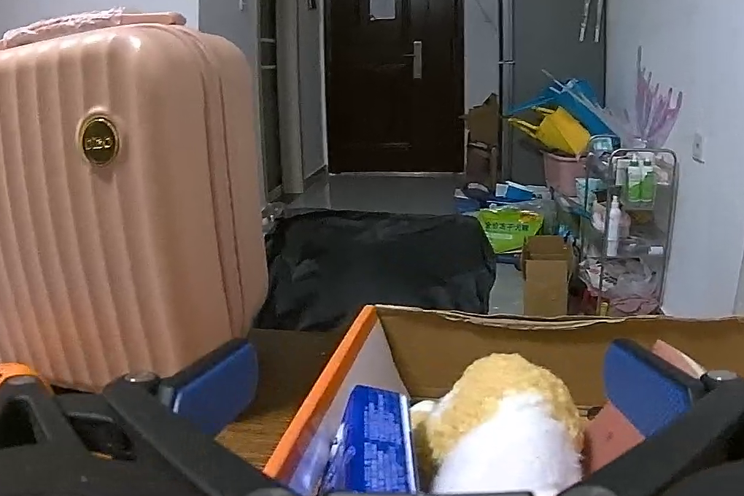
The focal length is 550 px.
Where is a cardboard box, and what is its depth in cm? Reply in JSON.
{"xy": [545, 261], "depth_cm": 196.5}
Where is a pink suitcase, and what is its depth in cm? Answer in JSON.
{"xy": [71, 185], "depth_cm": 25.5}
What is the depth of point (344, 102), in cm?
459.2
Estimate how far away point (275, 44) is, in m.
3.64
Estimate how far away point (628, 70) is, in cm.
232.4
